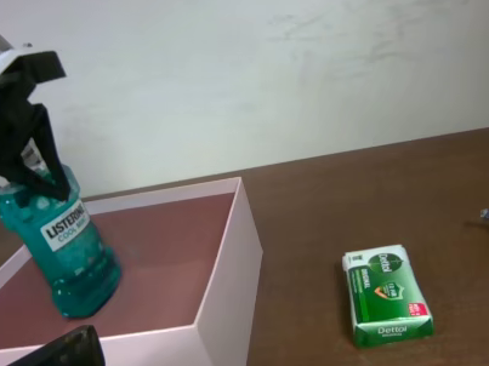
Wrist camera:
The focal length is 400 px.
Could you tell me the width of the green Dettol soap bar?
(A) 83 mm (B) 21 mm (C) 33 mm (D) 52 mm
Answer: D
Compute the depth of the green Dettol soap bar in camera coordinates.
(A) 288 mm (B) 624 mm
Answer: A
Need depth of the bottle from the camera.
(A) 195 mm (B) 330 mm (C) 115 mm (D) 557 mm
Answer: B
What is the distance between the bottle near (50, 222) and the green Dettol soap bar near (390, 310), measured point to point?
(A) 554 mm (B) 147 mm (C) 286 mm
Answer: C
